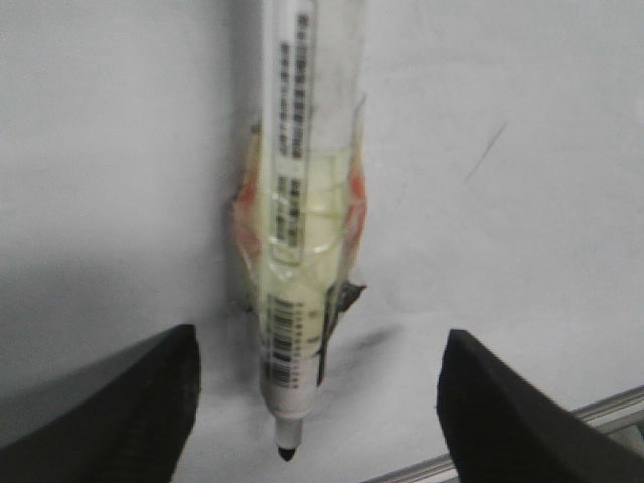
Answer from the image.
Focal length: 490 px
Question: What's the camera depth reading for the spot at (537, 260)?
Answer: 14.9 cm

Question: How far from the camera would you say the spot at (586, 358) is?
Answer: 18.9 cm

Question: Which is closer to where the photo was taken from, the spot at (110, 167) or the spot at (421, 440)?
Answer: The spot at (110, 167)

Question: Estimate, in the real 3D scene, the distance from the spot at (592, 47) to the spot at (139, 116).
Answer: 10.1 cm

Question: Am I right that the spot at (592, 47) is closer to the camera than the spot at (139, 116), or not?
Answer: No

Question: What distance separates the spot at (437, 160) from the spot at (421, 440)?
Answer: 11.3 cm

